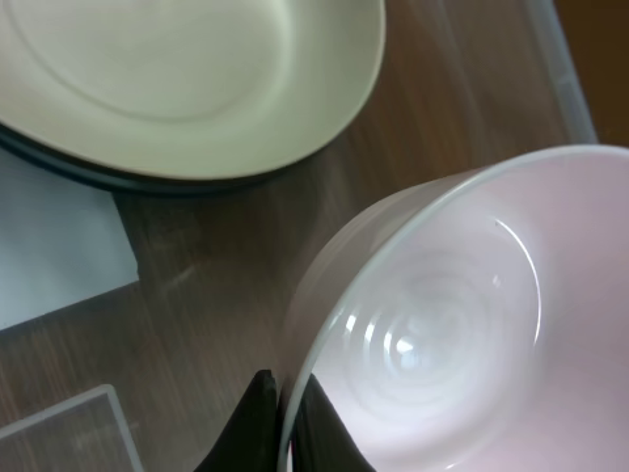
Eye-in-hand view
Prompt: Report the depth value at the point at x=39, y=327.
A) 0.53 m B) 0.18 m C) 0.31 m
Response: B

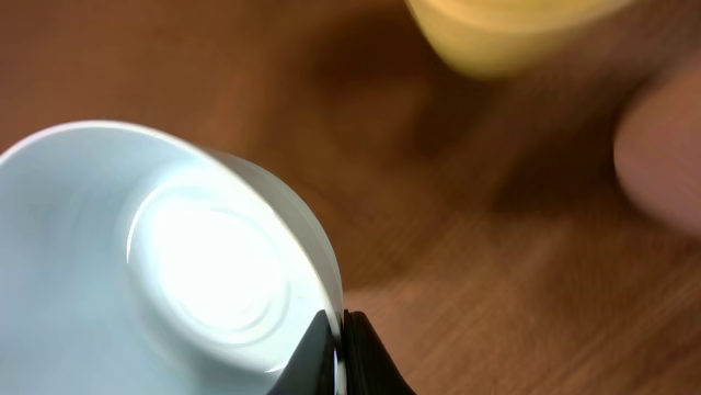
Prompt: Report the depth value at the point at x=139, y=239.
A) 0.13 m B) 0.08 m C) 0.22 m
Response: A

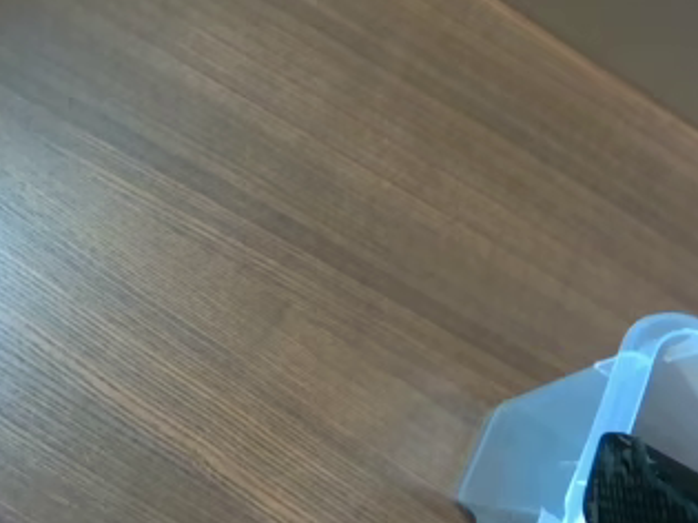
Prompt: Report the depth value at the point at x=240, y=58.
A) 0.27 m B) 0.44 m
Response: B

